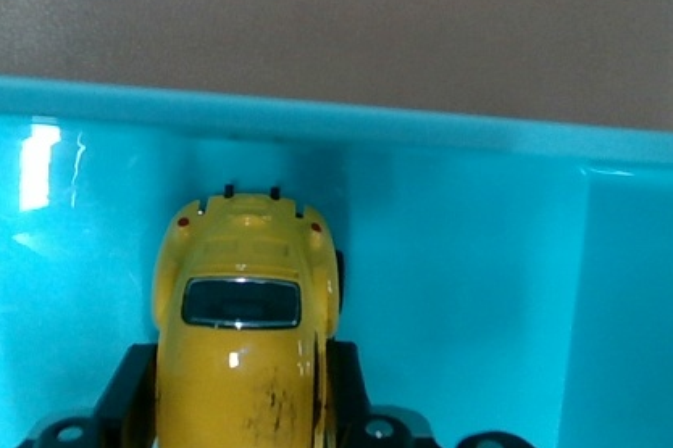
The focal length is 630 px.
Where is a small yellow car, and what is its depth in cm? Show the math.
Position in the image: (247, 302)
Endpoints: (159, 353), (325, 356)
Span in pixels = sqrt((325 - 159)^2 + (356 - 353)^2) = 166 px
Physical span: about 3.6 cm
Distance = focal length * physical span / span in pixels = 630 * 3.6 / 166 = 13.7 cm
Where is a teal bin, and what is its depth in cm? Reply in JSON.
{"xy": [573, 287], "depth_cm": 18.5}
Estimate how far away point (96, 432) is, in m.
0.117
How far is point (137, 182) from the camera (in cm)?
16.4
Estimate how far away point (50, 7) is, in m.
0.161
